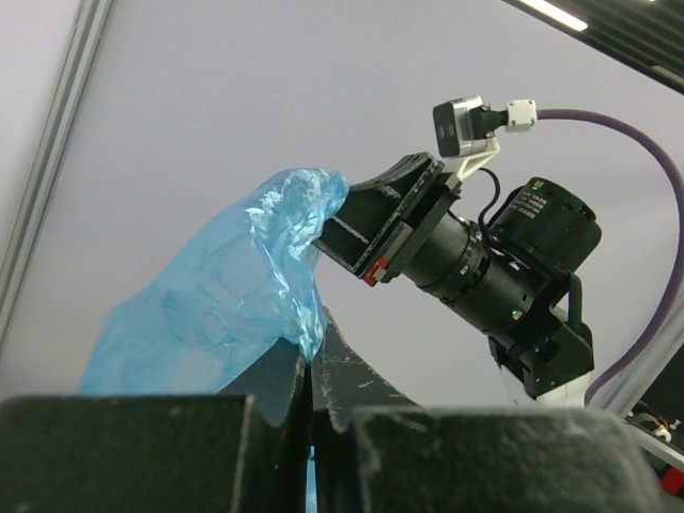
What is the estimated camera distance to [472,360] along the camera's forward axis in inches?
32.18

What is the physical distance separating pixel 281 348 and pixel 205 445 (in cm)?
7.5

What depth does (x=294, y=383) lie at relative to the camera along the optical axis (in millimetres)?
86

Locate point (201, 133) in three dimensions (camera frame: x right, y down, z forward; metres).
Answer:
(-0.222, -0.194, 0.713)

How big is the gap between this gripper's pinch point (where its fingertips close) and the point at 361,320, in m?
0.66

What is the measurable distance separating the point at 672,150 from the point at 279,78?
1.980ft

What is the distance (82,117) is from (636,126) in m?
0.85

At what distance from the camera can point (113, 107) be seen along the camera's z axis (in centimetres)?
70.1

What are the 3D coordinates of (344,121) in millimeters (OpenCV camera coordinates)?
(3, -207, 711)

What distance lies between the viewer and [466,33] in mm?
678

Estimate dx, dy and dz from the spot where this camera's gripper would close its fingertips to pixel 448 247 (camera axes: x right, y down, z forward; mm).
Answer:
(86, -26, 192)

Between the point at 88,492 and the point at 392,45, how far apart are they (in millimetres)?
736

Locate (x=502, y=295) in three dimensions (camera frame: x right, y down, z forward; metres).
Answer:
(0.121, 0.029, 0.356)

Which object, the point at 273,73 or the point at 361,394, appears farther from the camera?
the point at 273,73

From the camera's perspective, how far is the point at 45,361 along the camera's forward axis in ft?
2.67

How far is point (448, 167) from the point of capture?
349 millimetres

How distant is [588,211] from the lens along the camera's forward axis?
14.02 inches

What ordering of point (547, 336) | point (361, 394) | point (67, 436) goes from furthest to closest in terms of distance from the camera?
point (547, 336) > point (361, 394) > point (67, 436)

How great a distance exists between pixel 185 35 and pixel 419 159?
52.3cm

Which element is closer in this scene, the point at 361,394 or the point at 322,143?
the point at 361,394

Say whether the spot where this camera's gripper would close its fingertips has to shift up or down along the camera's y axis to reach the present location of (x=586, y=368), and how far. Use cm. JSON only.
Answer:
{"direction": "down", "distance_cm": 7.1}

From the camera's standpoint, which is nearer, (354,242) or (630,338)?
(354,242)

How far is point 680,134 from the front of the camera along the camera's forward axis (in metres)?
0.72

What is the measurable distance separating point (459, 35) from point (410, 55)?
7.3cm

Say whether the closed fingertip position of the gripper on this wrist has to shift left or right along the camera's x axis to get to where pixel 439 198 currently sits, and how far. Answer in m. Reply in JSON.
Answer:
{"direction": "right", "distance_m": 0.076}

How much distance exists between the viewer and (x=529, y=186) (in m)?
0.36

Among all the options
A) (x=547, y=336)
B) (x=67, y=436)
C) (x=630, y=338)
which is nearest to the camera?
(x=67, y=436)
